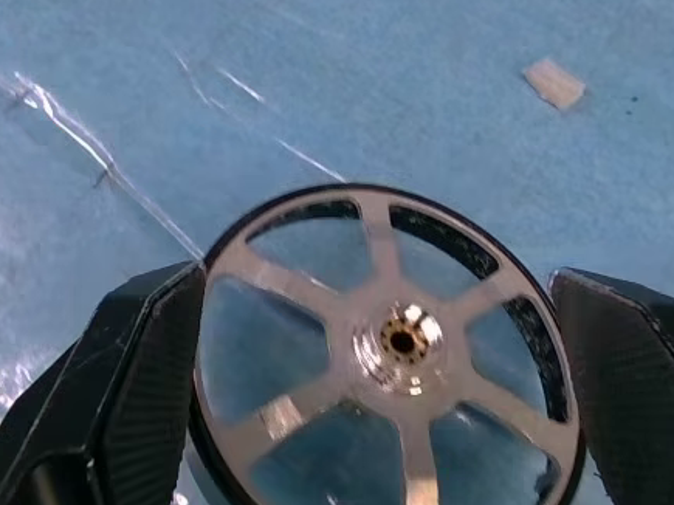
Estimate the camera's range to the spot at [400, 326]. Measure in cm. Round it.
11
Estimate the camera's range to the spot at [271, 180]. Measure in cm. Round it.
16
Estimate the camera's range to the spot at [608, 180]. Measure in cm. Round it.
18
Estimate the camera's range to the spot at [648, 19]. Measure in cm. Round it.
21
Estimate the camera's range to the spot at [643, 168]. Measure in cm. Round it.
18
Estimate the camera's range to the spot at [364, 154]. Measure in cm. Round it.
17
